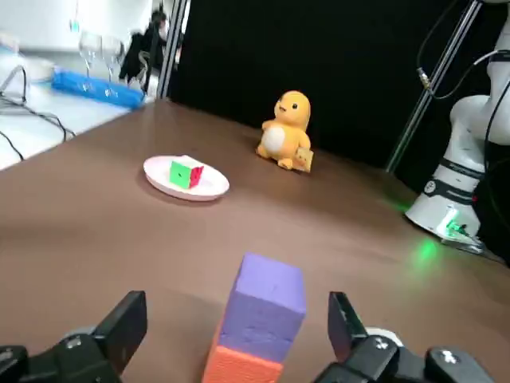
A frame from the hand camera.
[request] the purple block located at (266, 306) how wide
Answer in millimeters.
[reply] 60
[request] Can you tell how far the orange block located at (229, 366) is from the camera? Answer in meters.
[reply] 0.265
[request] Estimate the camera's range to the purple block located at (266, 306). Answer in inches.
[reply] 9.6
